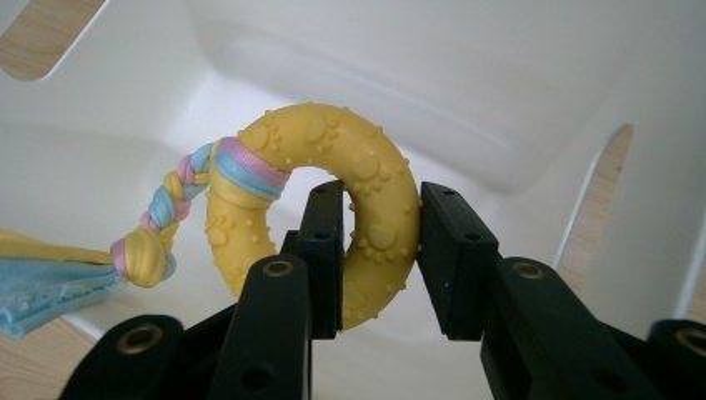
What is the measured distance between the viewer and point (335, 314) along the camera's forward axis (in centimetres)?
7.9

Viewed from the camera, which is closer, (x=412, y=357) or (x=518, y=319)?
(x=518, y=319)

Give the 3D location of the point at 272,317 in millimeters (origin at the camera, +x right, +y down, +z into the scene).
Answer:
(-13, 19, 58)

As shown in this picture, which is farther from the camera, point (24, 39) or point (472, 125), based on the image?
point (24, 39)

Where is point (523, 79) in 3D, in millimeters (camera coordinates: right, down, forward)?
(91, -64, 192)

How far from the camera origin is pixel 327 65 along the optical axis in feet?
0.84

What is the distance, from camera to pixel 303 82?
0.26 metres

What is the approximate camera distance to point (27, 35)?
0.996ft

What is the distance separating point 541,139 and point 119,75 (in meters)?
0.25

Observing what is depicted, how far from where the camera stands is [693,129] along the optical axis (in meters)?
0.10

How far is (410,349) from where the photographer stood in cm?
21.2

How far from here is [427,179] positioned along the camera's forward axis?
237mm

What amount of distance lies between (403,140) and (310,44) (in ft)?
0.31

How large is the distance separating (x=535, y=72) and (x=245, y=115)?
0.19m

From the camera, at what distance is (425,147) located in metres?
0.24

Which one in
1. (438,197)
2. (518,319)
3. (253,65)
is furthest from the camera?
(253,65)

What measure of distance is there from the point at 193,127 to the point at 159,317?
8.97 inches

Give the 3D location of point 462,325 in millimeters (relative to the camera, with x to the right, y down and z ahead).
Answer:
(24, 28, 79)

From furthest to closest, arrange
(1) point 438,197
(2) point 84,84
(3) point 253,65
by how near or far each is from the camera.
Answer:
(3) point 253,65 → (2) point 84,84 → (1) point 438,197

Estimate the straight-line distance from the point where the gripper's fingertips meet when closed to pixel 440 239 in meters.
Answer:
0.03

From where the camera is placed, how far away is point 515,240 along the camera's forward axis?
0.22 m

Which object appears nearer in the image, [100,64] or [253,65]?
[100,64]

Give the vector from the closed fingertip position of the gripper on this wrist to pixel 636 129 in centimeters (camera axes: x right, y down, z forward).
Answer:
(8.9, -3.1, 1.2)

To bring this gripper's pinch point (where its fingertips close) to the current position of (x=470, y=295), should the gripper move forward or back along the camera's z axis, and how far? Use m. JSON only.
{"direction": "back", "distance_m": 0.036}

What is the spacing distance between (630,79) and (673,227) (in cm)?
8.1

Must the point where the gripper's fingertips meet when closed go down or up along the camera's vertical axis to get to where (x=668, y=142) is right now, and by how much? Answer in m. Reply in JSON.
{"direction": "up", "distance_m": 0.023}

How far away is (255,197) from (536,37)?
0.15 m
